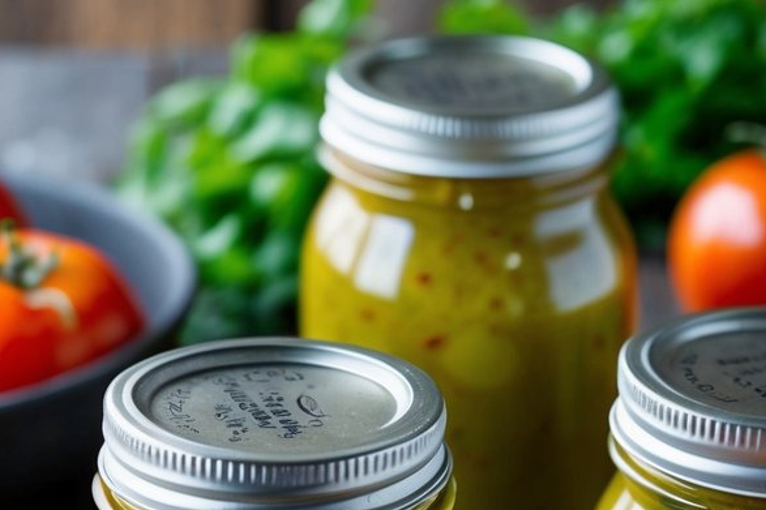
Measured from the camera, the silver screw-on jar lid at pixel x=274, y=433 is 58 centimetres away.
